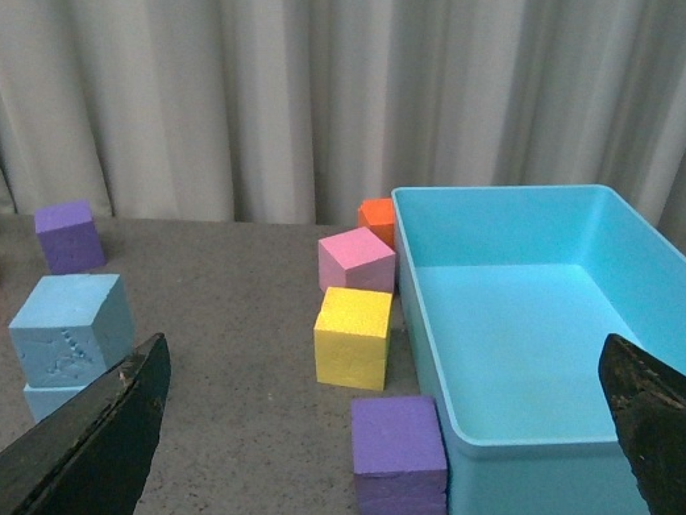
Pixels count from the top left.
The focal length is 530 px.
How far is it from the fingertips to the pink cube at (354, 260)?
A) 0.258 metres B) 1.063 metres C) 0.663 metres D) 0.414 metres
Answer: D
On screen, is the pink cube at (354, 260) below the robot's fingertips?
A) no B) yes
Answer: A
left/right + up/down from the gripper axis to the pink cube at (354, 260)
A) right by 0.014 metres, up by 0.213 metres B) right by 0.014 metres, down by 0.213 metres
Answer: B
